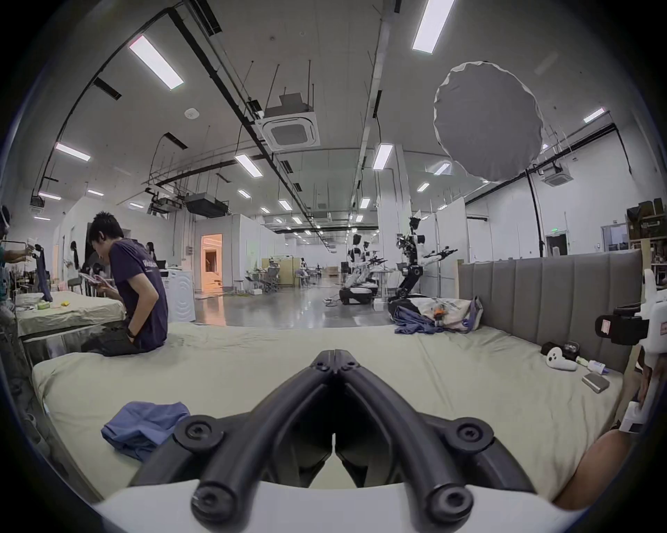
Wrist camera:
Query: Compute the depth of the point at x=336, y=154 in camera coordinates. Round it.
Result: 625 cm from the camera.
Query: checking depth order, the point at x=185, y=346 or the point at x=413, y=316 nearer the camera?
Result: The closer one is the point at x=185, y=346.
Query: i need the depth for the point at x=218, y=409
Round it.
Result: It's 35 cm away.
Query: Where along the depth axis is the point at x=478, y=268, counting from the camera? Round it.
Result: The point at x=478, y=268 sits about 92 cm away.
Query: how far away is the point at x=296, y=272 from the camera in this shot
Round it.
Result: Its depth is about 719 cm.
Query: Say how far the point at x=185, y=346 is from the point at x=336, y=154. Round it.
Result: 710 cm
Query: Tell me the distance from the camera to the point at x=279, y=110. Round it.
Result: Approximately 259 cm.
